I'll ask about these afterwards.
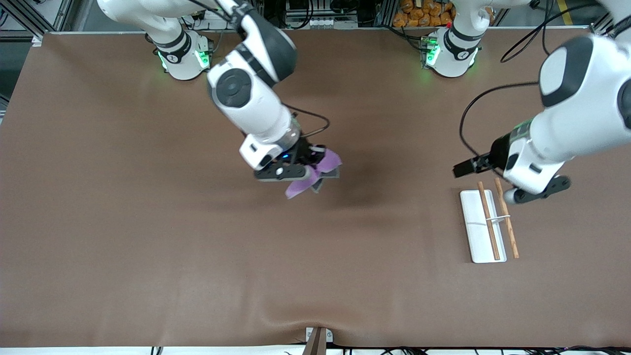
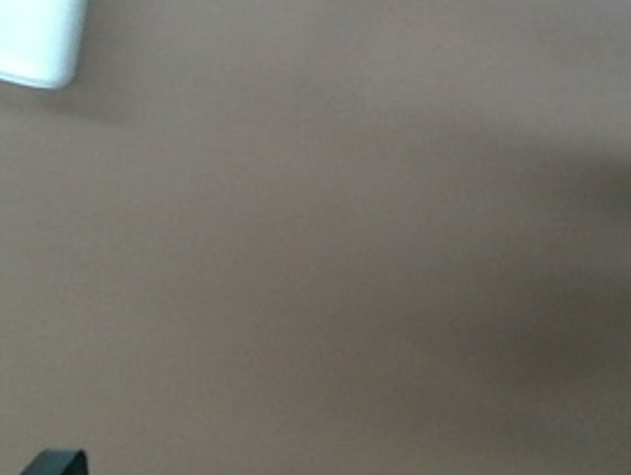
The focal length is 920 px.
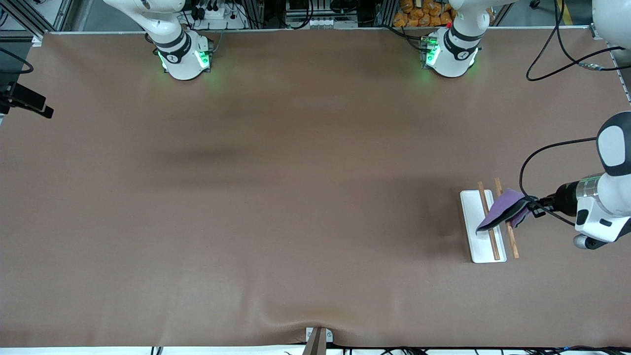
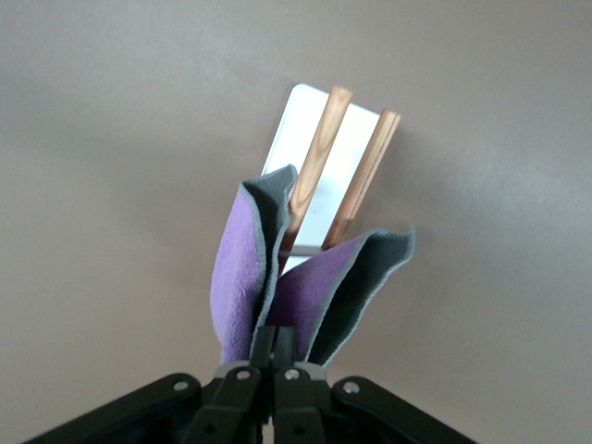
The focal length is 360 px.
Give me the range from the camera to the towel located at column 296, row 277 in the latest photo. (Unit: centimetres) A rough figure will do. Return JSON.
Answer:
{"estimate_cm": 25}
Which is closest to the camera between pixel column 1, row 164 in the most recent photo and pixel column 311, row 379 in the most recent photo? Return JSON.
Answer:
{"estimate": "pixel column 311, row 379 in the most recent photo"}
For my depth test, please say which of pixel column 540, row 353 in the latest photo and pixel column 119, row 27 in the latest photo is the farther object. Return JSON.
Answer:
{"estimate": "pixel column 540, row 353 in the latest photo"}
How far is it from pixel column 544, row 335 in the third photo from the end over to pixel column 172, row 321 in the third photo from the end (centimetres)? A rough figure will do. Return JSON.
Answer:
{"estimate_cm": 22}
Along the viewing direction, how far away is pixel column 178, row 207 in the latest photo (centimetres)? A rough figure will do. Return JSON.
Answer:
{"estimate_cm": 39}
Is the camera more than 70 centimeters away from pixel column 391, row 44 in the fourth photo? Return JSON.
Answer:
{"estimate": false}
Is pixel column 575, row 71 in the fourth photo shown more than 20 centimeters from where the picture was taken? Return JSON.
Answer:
{"estimate": true}
